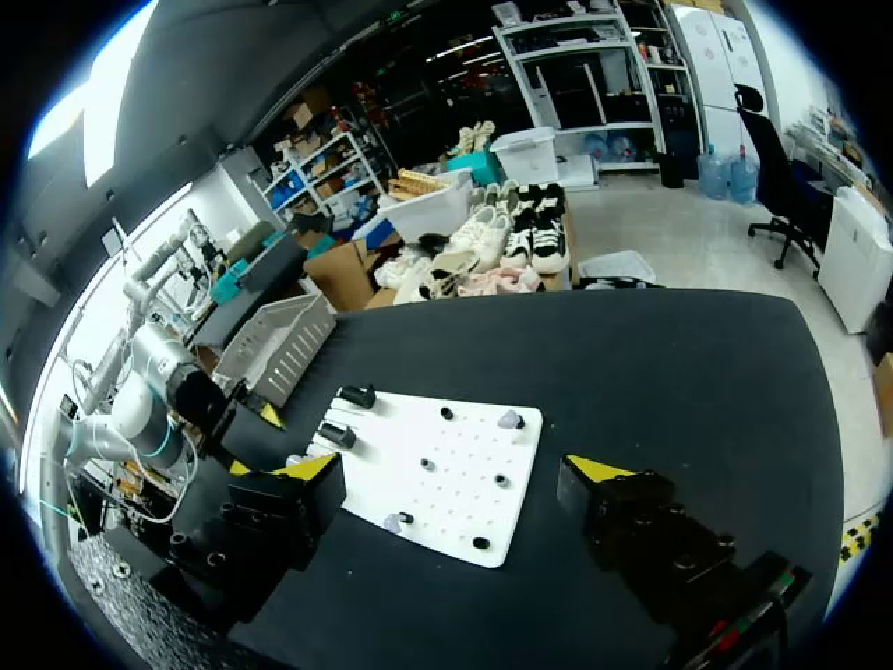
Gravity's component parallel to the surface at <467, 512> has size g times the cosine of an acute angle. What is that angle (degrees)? 89 deg
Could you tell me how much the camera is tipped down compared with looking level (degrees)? 38 deg
